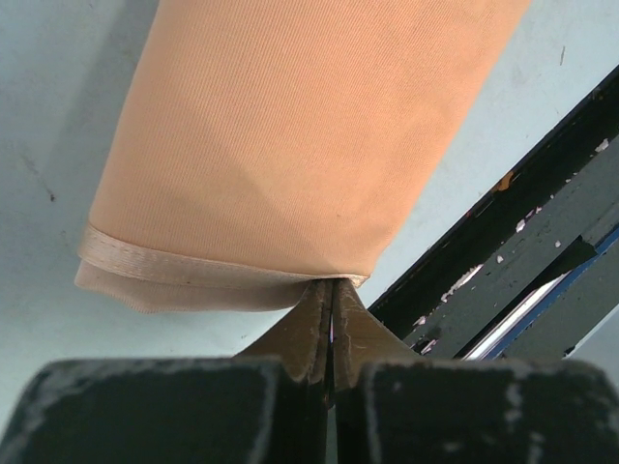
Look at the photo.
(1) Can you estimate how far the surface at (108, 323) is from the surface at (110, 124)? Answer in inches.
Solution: 2.4 inches or so.
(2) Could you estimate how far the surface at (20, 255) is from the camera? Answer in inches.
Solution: Around 4.5 inches.
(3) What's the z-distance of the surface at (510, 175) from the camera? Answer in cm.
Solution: Approximately 17.8 centimetres.
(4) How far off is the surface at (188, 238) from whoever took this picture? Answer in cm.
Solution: It's 10.6 centimetres away.
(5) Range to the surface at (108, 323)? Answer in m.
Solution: Its depth is about 0.133 metres.
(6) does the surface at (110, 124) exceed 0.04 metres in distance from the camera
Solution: yes
